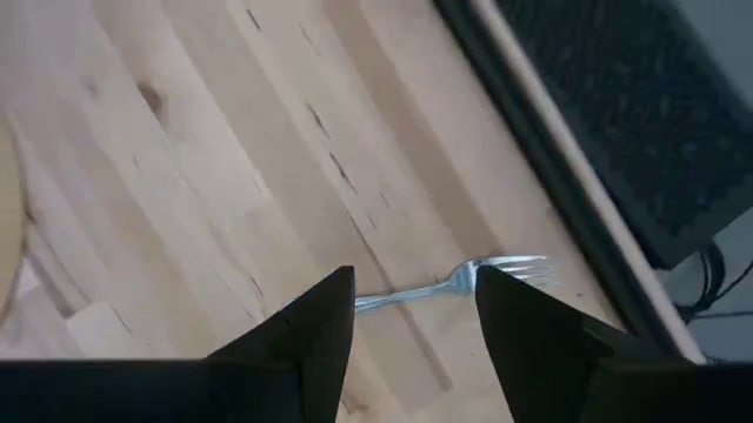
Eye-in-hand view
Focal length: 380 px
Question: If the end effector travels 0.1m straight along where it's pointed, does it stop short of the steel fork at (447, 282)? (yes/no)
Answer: yes

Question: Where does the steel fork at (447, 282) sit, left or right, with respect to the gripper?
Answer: right

